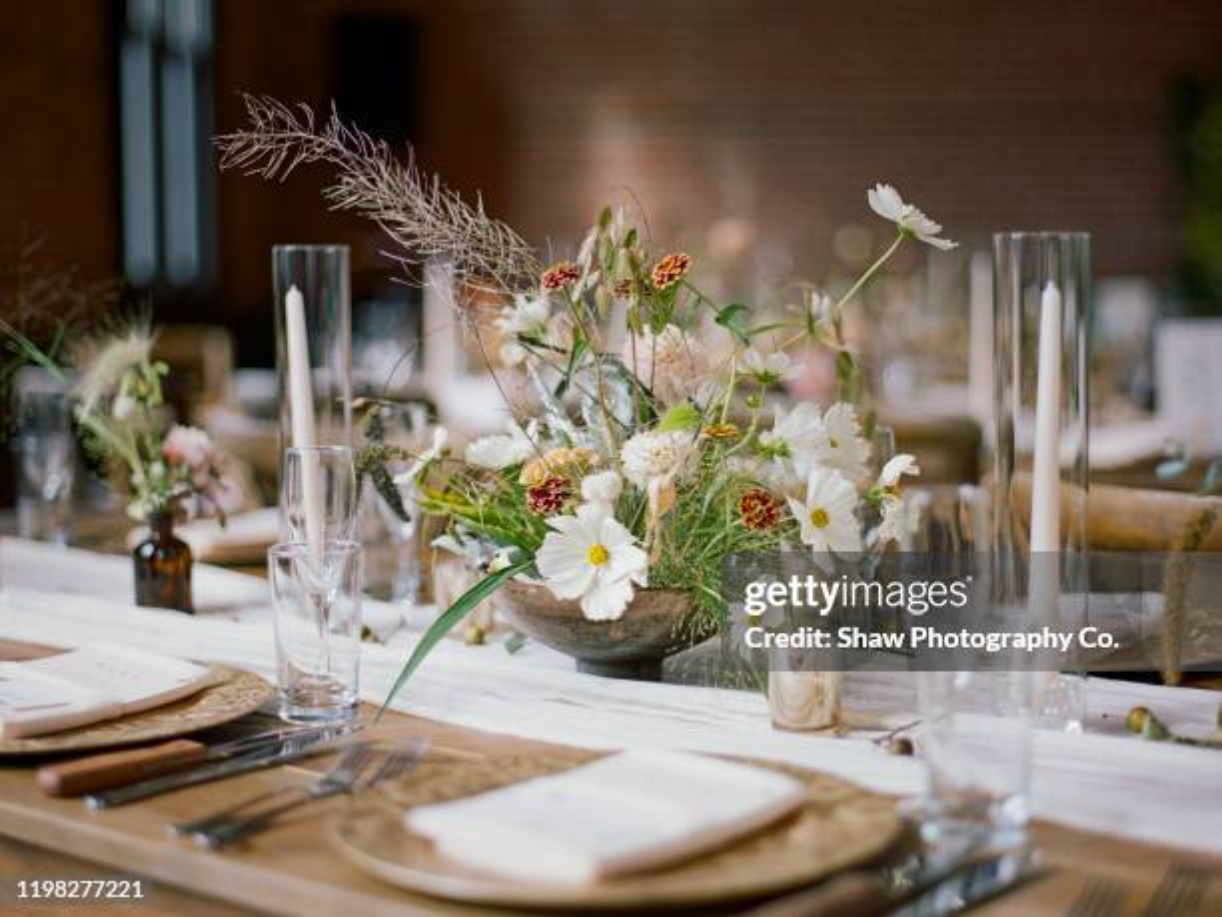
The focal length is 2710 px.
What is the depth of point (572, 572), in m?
1.76
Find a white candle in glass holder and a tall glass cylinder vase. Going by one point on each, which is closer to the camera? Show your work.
White candle in glass holder: pixel (302, 410), depth ≈ 200.4 cm
Tall glass cylinder vase: pixel (1041, 440), depth ≈ 174.5 cm
Depths: 174.5 < 200.4
Answer: tall glass cylinder vase
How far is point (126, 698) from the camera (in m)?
1.73
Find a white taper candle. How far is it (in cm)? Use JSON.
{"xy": [1047, 430], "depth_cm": 174.4}
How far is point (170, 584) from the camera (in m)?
2.16
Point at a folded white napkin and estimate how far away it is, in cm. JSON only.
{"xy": [610, 816], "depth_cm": 145.2}
